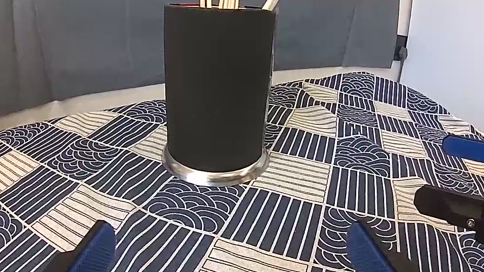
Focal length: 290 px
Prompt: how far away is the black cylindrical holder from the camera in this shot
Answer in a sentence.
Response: The camera is separated from the black cylindrical holder by 23.6 centimetres.

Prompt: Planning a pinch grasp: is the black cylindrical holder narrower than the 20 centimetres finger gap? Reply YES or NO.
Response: YES

